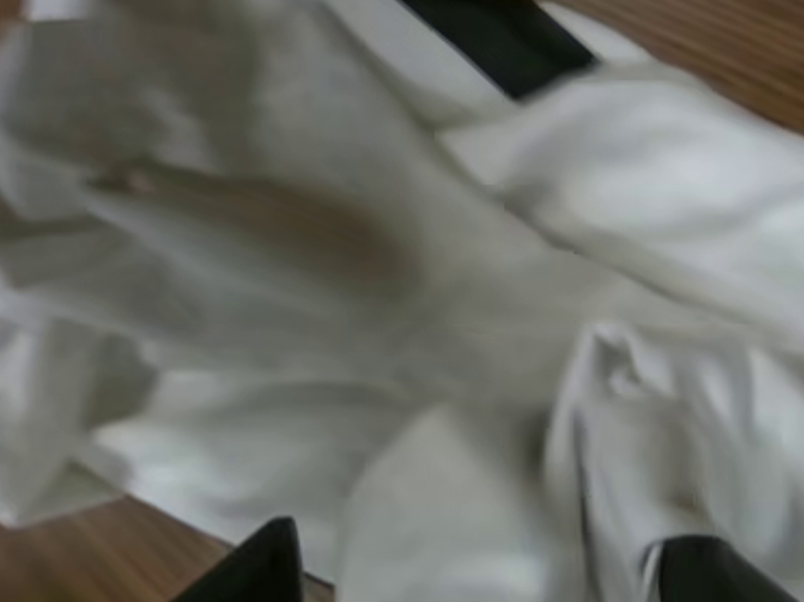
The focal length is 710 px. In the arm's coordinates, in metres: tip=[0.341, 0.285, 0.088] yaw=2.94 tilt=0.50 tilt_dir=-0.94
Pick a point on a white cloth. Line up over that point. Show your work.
White cloth: at (555, 331)
Spot straight below the gripper: (612, 423)
Error right in the picture ≈ -0.019 m
Error up in the picture ≈ 0.018 m
Picture right, in the arm's axes = (cos(yaw), sin(yaw)) = (cos(2.94), sin(2.94)) = (-0.980, 0.200)
Picture up, in the arm's axes = (-sin(yaw), cos(yaw)) = (-0.200, -0.980)
Move = error right · picture right + error up · picture up = -0.019 · (-0.980, 0.200) + 0.018 · (-0.200, -0.980) = (0.015, -0.021) m
Goal = tip + move = (0.341, 0.285) + (0.015, -0.021) = (0.356, 0.264) m
Length of the move = √(0.015² + (-0.021)²) = 0.026 m
Already lined up (within 0.02 m)? 0.026 ≥ 0.02, so no
